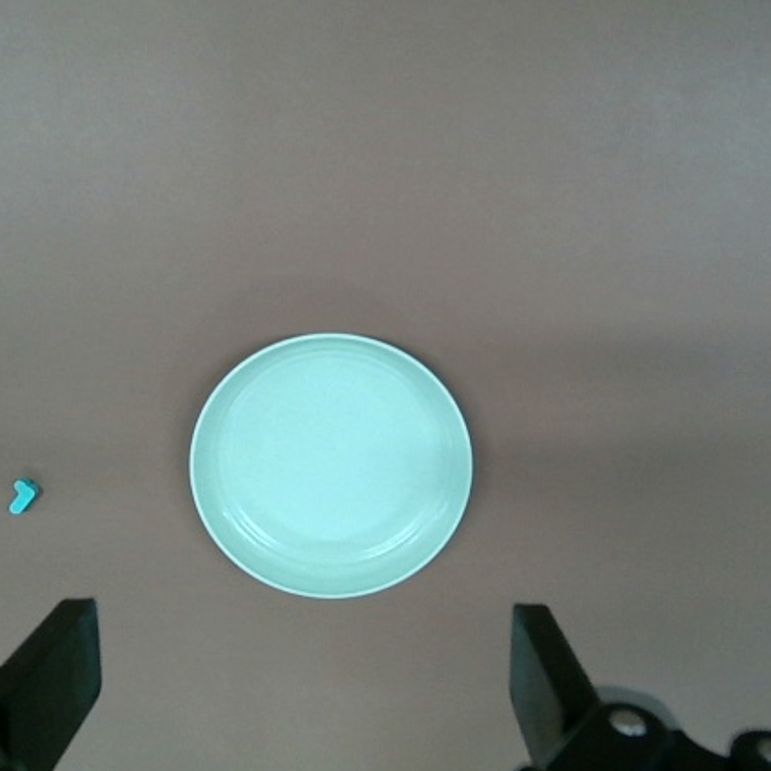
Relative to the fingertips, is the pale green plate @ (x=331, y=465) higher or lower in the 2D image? higher
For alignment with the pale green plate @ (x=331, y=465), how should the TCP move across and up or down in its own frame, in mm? left: 6 millimeters, down: 55 millimeters
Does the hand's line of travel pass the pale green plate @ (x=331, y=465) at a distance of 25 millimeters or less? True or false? false
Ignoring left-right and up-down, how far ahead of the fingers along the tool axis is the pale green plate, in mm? 348 millimeters
